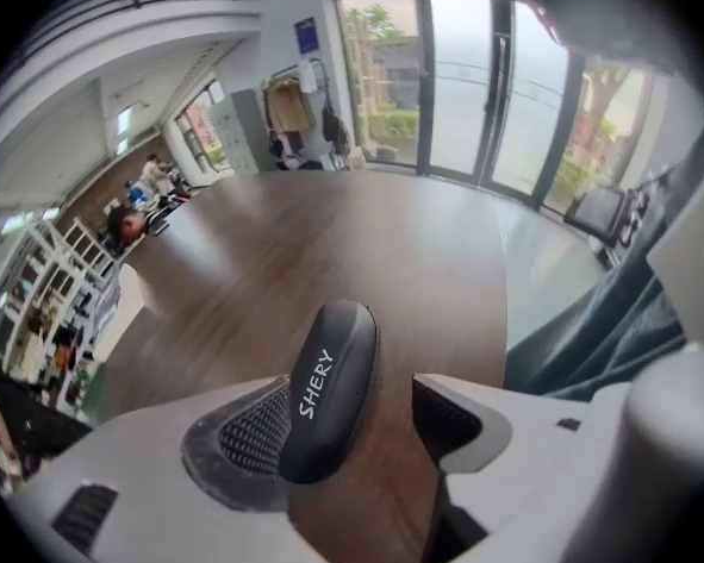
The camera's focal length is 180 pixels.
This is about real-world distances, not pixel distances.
### Next, the distance between the point at (293, 144) and the point at (245, 231).
Approx. 261.2 centimeters.

### Where in the image can you see the brown table?
(300, 243)

### distance from camera to the point at (288, 354)?
Approx. 18.8 centimeters.

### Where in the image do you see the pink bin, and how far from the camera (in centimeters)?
Pink bin not visible.

